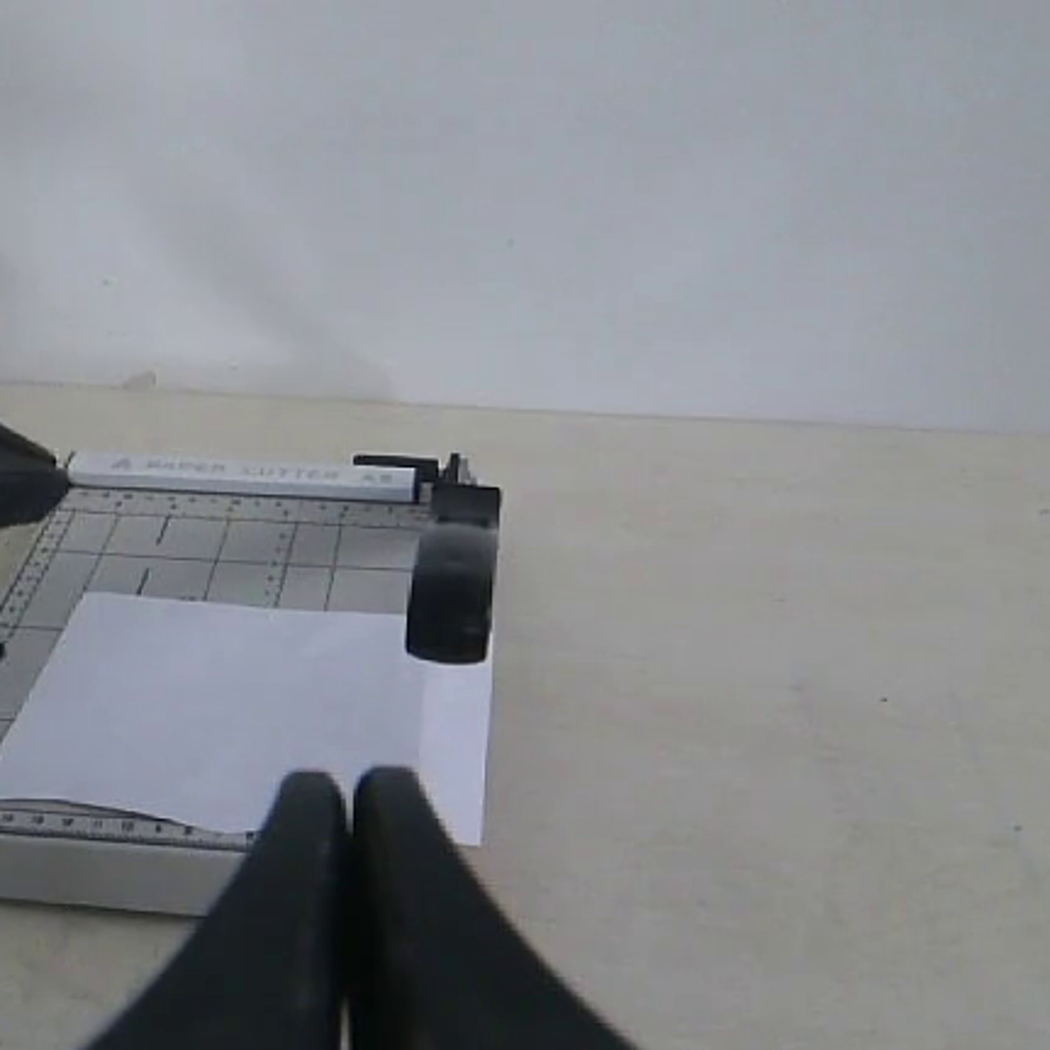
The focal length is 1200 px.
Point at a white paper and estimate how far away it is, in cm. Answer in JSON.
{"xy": [242, 707], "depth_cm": 44.3}
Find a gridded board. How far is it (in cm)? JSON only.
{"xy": [218, 561], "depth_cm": 51.9}
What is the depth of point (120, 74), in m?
0.613
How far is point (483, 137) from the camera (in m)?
0.605
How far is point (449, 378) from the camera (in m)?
0.691
